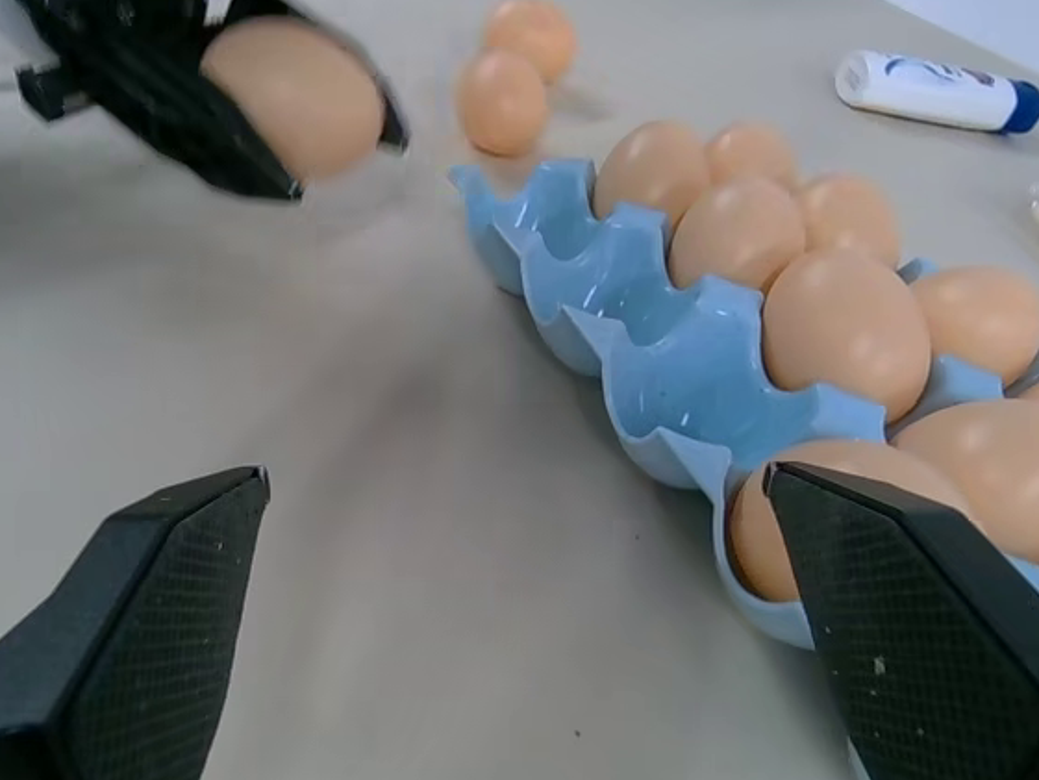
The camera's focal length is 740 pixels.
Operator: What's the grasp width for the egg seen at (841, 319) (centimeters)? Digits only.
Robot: 4.4
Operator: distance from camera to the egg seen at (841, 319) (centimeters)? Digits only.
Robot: 19.4
